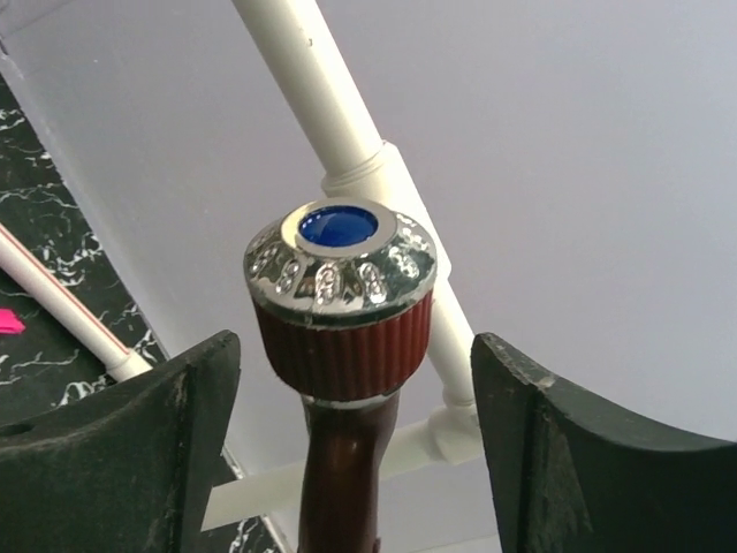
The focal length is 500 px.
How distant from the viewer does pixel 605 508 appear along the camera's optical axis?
63 mm

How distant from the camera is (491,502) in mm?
645

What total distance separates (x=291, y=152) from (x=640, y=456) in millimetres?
534

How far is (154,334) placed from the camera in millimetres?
610

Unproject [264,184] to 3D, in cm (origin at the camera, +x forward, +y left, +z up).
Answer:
(56.5, 11.7, 10.3)

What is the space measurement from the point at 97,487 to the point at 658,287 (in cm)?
57.9

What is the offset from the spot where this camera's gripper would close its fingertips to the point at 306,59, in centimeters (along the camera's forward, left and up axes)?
(1.3, 1.5, 8.9)

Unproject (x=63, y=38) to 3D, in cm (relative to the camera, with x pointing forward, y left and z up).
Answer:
(54.2, 32.8, 25.6)

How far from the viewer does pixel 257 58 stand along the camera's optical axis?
526 millimetres

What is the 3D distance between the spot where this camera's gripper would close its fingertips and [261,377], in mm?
521

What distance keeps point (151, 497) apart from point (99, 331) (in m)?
0.467

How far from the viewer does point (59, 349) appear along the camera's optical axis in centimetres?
48.0

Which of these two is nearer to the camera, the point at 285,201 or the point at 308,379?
the point at 308,379

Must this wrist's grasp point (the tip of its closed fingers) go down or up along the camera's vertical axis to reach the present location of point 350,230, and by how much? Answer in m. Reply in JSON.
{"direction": "up", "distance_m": 0.028}

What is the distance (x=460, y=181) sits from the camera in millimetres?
538

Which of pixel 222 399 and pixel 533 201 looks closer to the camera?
pixel 222 399

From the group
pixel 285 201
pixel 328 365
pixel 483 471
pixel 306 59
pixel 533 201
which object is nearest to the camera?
pixel 328 365

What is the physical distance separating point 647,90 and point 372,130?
41.9cm

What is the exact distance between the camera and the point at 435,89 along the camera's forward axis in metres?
0.513

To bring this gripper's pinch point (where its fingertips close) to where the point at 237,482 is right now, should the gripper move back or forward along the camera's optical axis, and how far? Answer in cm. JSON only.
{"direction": "forward", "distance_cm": 18.0}

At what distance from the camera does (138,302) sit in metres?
0.606

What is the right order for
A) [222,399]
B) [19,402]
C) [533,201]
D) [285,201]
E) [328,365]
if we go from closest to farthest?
[328,365], [222,399], [19,402], [533,201], [285,201]

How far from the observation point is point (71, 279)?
525mm

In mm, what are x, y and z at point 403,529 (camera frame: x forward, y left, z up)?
(682, -49, -349)

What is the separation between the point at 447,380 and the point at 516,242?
33.6cm

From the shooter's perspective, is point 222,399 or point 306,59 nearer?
point 222,399

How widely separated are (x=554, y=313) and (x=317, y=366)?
0.520m
